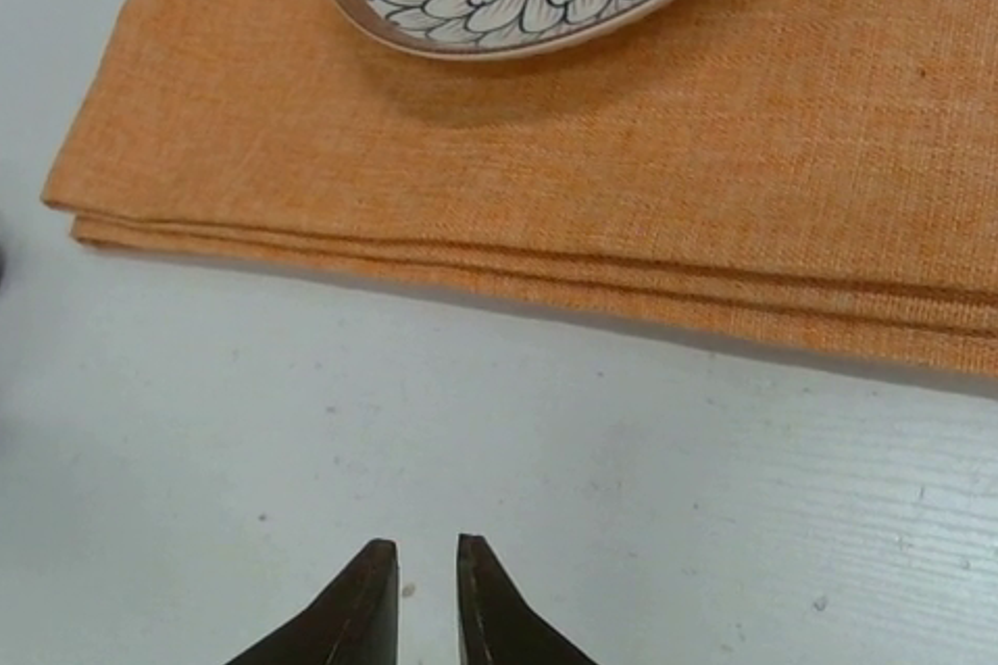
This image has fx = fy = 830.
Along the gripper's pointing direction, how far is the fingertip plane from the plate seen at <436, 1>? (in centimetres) 26.5 centimetres
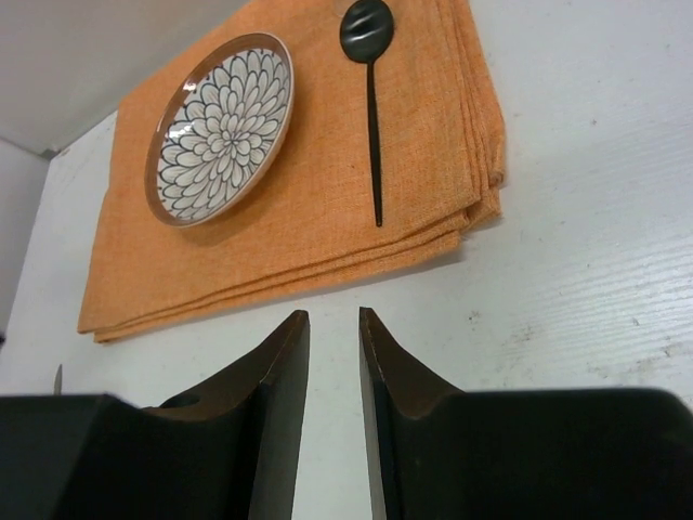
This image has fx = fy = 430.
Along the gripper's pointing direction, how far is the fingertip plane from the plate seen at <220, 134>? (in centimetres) 30.9 centimetres
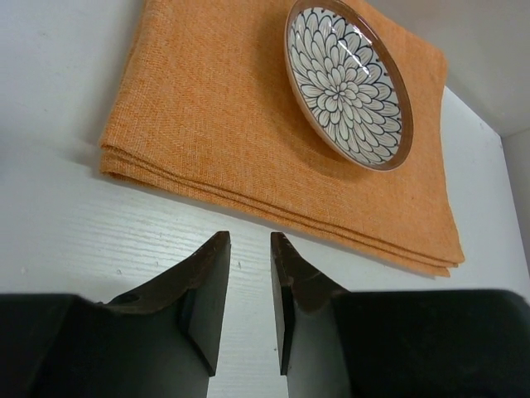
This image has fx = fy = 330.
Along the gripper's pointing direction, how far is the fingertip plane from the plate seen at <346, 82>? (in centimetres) 27.3 centimetres
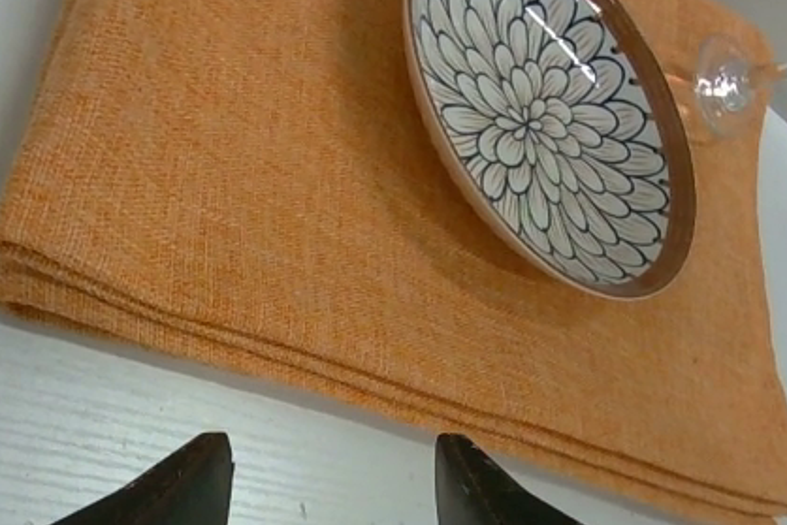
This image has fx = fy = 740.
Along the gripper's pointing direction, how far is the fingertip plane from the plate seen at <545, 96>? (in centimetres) 27.6 centimetres
